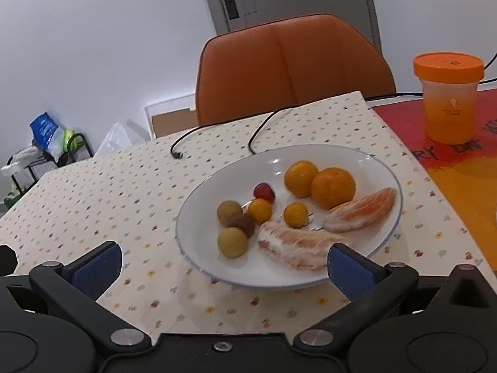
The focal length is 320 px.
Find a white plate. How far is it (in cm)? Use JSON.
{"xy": [197, 228], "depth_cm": 30.4}
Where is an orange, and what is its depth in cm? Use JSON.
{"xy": [334, 184], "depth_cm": 28.7}
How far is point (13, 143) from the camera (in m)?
2.061
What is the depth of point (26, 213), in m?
0.506
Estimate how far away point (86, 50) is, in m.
1.721
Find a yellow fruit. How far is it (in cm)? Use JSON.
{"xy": [296, 214], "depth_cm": 28.8}
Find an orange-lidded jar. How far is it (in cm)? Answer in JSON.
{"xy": [449, 76], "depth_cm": 30.3}
